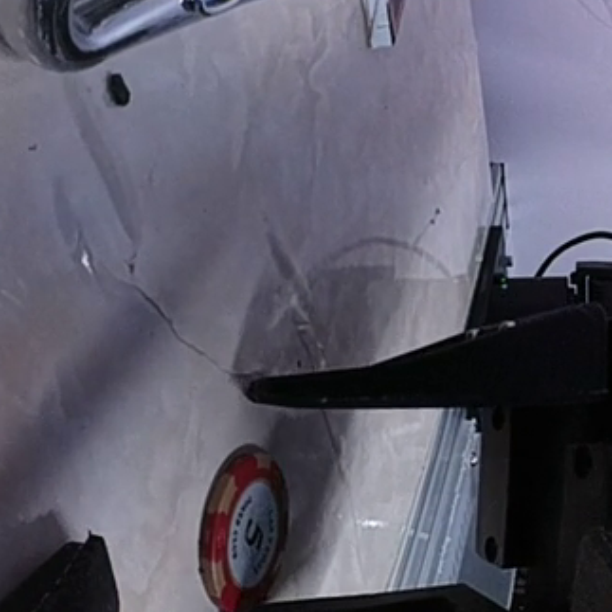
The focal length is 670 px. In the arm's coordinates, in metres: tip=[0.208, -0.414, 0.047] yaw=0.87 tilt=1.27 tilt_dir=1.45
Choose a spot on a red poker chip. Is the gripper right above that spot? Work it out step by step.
Red poker chip: at (245, 523)
Going straight down, the gripper lands at: (342, 577)
Error right in the picture ~ 0.045 m, ignoring height (the point only appears left of the landing spot because of the viewpoint)
Error up in the picture ~ -0.009 m, ignoring height (the point only appears above the landing spot because of the viewpoint)
Picture right, in the arm's axes = (cos(yaw), sin(yaw)) = (cos(0.87), sin(0.87)) = (0.645, 0.764)
Picture up, in the arm's axes = (-sin(yaw), cos(yaw)) = (-0.764, 0.645)
Move = error right * picture right + error up * picture up = 0.045 * (0.645, 0.764) + (-0.009) * (-0.764, 0.645) = (0.036, 0.029) m
New position = tip + move = (0.208, -0.414) + (0.036, 0.029) = (0.244, -0.385) m
Distance to move = sqrt(0.036**2 + 0.029**2) = 0.046 m
Lined up (within 0.02 m)? 0.046 >= 0.02, so no
